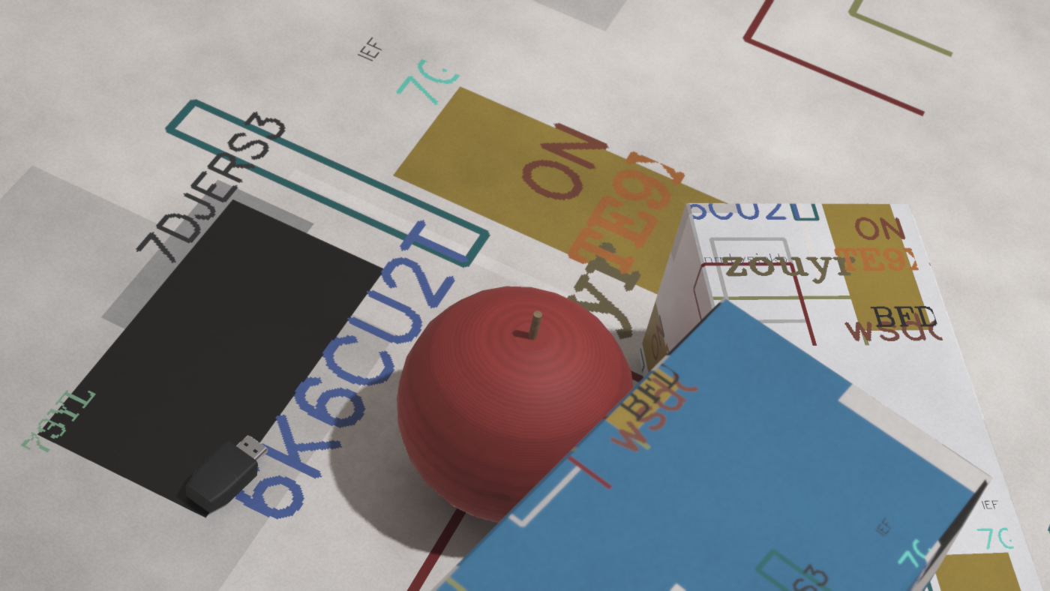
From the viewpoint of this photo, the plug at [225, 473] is 552 mm away.
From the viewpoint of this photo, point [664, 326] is 582 mm away.
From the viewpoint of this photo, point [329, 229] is 630 mm away.
